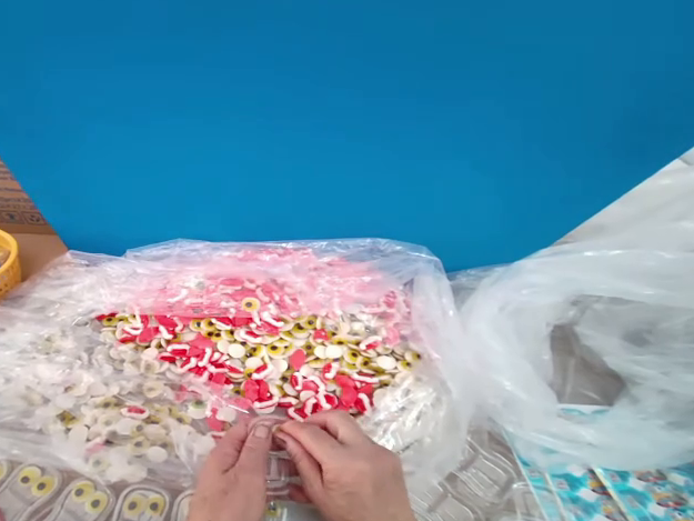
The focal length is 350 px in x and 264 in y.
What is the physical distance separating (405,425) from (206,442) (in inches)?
8.06

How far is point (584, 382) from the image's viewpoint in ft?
1.723

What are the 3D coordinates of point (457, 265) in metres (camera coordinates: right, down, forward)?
(0.197, 0.016, 0.745)

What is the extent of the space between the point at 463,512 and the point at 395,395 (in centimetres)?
15.0

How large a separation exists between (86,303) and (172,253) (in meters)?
0.146

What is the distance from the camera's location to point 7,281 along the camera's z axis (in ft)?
1.092

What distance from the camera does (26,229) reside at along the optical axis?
0.450 meters

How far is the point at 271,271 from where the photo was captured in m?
0.400

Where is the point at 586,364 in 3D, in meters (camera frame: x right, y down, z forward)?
(0.304, 0.188, 0.549)

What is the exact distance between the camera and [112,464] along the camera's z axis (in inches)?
10.32

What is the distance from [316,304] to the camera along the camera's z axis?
0.414m

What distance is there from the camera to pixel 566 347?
0.566 m

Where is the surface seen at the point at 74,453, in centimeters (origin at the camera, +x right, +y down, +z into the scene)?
(-26.1, 25.1, 25.7)

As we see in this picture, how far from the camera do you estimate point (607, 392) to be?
0.519 m

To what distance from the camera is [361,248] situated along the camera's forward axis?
1.265 feet
